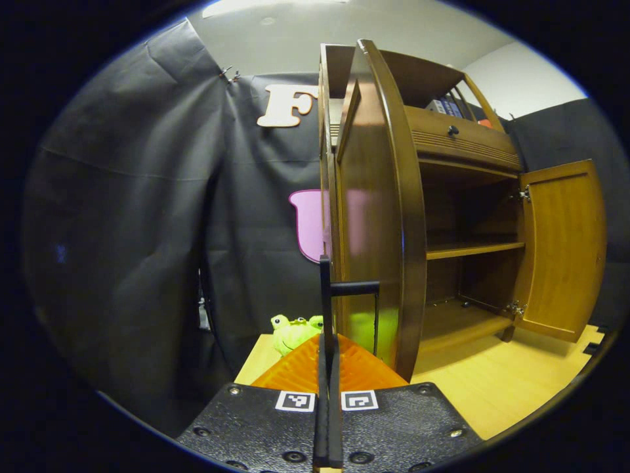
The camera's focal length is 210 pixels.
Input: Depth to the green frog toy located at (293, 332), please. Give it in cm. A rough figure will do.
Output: Around 42 centimetres.
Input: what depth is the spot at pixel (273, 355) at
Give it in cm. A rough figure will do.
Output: The camera is 57 centimetres from the spot at pixel (273, 355).
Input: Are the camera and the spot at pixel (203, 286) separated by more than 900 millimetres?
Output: Nope
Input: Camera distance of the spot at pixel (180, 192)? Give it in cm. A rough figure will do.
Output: 45 centimetres from the camera.
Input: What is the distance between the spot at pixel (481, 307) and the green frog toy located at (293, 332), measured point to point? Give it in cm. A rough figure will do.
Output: I'd say 68 centimetres.
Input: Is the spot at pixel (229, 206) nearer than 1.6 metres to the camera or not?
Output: Yep
